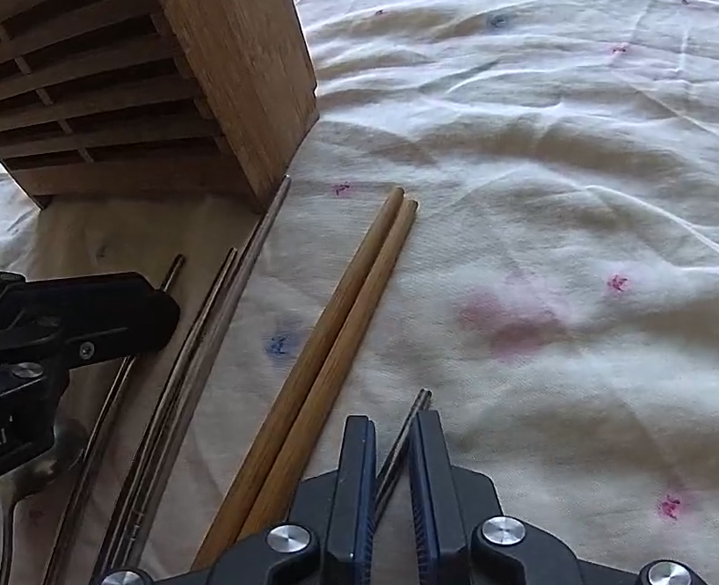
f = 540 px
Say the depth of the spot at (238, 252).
Approximately 177mm.
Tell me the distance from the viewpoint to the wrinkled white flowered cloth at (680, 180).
Approximately 146mm.
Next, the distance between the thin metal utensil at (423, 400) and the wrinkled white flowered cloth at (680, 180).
Approximately 106mm.
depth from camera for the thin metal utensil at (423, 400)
Approximately 130mm.
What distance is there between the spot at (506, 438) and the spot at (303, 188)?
Approximately 111mm.
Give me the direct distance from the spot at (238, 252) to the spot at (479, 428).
Approximately 98mm.
